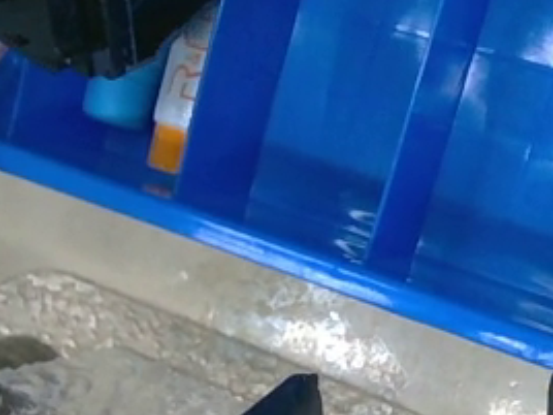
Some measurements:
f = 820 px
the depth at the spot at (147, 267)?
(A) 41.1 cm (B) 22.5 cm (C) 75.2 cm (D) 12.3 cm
A

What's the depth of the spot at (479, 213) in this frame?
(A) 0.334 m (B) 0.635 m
A

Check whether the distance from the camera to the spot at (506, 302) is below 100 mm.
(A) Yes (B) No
B

